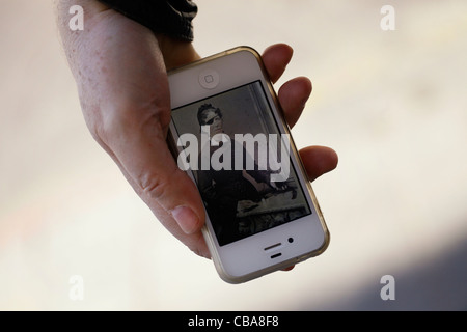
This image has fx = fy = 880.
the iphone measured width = 5.2 cm.
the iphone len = 11.0 cm.
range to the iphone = 43.5 cm.
